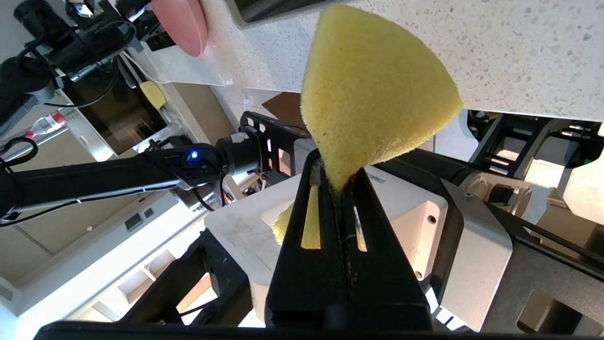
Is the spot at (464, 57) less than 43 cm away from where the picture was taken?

Yes.

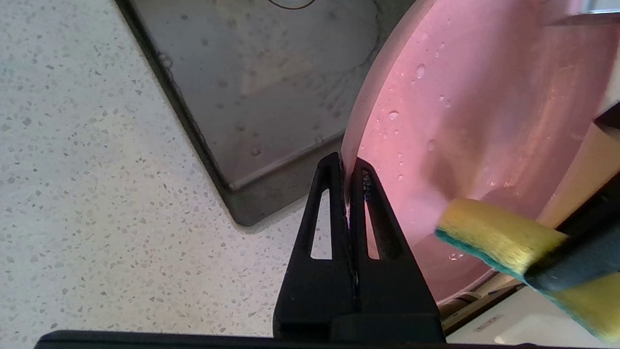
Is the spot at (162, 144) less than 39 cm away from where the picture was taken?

Yes.

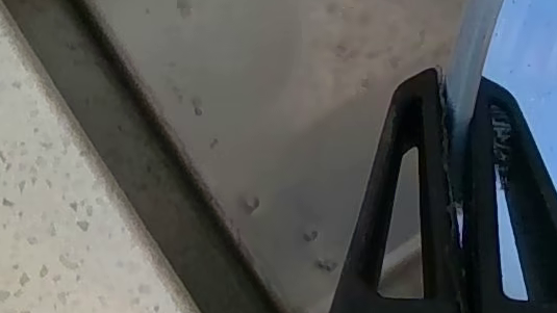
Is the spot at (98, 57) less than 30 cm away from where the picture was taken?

No.

